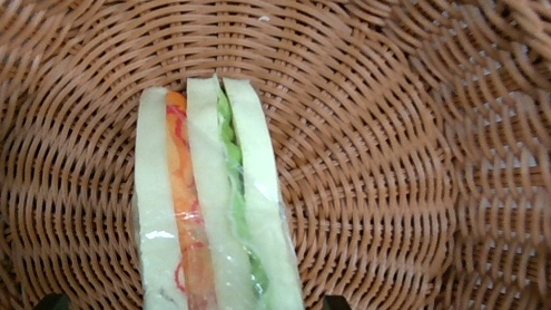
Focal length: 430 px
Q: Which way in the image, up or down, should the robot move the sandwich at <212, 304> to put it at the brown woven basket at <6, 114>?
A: Up
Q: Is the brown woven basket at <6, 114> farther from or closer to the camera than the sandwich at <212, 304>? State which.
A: Farther
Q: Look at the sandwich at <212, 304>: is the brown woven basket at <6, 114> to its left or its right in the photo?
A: Left
